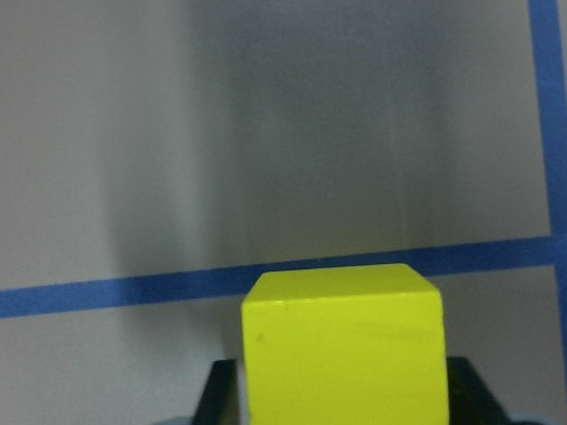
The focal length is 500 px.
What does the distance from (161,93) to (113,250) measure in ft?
0.192

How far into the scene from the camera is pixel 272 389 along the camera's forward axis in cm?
12.4

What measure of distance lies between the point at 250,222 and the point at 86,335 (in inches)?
2.81

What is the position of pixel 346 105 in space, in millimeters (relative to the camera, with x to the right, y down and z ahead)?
(22, -38, 175)

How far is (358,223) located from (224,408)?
77 millimetres

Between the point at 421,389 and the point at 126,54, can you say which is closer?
the point at 421,389

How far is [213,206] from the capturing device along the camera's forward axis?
17.9 cm

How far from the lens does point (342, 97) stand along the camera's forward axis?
175 millimetres

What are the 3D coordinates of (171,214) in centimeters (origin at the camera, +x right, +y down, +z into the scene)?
(-4.0, 0.1, 18.0)

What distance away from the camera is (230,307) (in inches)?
7.05

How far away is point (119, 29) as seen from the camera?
7.07 inches

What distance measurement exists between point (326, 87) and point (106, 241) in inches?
3.77

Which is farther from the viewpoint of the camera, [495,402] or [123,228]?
[123,228]

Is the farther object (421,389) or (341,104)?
(341,104)

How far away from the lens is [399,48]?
17.4 centimetres

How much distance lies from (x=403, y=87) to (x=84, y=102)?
11.3cm

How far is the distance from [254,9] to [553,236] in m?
0.132

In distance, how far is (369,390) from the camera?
123mm

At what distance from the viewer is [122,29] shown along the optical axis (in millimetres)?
180

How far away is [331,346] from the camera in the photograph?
0.124 meters

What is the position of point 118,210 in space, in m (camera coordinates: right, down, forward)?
(-0.059, -0.001, 0.181)
